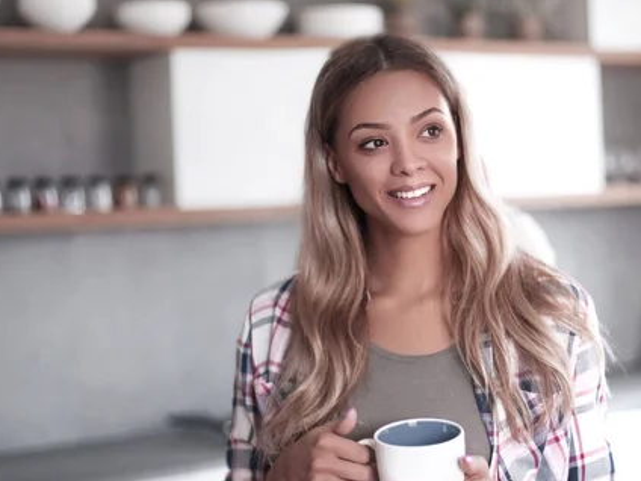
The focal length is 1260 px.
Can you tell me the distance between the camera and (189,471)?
2.76 metres

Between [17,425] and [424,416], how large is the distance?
5.73ft

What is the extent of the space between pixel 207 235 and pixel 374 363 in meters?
1.74

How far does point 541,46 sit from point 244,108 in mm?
927

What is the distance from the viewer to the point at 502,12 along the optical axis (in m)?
3.78

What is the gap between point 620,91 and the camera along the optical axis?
4.02m

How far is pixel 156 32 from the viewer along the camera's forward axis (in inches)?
117

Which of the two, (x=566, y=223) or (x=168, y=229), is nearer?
(x=168, y=229)

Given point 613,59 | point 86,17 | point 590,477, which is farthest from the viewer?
point 613,59

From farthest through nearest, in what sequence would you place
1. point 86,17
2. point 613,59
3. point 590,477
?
point 613,59 > point 86,17 > point 590,477

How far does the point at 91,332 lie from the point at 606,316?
1.70 metres

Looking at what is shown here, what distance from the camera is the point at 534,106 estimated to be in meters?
3.48

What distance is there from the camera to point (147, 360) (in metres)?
3.25

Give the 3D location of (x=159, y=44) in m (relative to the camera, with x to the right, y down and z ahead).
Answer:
(-0.37, -0.46, 2.96)

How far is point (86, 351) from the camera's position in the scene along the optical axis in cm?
317

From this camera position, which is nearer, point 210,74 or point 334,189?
point 334,189

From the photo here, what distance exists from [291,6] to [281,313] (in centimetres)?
184

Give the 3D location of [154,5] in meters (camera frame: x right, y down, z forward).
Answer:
(-0.39, -0.55, 2.97)

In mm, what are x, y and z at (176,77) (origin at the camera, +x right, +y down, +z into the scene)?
(-337, -380, 2972)

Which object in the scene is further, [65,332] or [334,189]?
[65,332]

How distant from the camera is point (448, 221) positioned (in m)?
1.69

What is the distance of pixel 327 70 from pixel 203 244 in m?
1.69

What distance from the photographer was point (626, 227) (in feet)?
13.3
